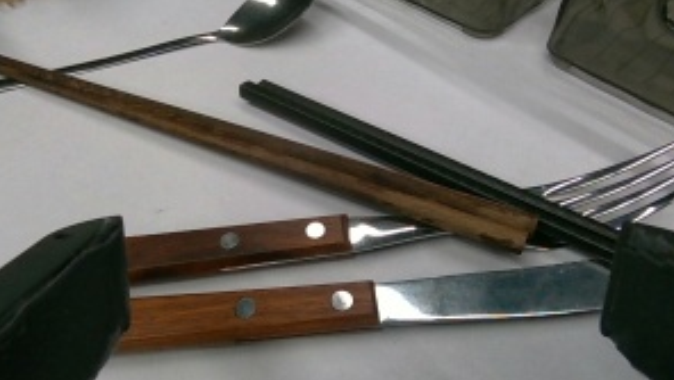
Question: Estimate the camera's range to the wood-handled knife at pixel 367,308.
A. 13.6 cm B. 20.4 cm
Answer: A.

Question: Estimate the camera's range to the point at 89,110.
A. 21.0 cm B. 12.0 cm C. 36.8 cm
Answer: A.

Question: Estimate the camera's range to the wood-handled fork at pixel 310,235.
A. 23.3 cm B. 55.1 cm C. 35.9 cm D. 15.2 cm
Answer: D.

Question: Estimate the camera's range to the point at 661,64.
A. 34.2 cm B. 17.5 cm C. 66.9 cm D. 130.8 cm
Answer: B.

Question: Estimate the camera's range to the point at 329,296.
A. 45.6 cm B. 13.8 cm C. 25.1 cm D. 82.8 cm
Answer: B.

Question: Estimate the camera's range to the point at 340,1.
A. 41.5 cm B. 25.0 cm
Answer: B.

